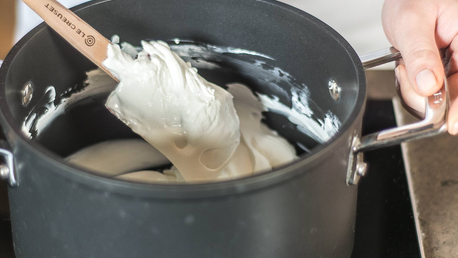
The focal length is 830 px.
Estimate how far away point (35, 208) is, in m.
0.514
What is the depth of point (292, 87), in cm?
67.2
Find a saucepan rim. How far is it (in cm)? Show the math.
Location: (185, 187)
Opposite edges: (4, 127), (361, 113)
Size in pixels = √((361 − 4)² + (127 − 113)²) = 357 px
Real size ≈ 20.7 cm
Distance = focal length × real size / size in pixels = 830 × 20.7 / 357 = 48.1 cm
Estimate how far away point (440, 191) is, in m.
0.680
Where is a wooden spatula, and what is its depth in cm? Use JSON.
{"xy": [44, 7], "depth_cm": 60.6}
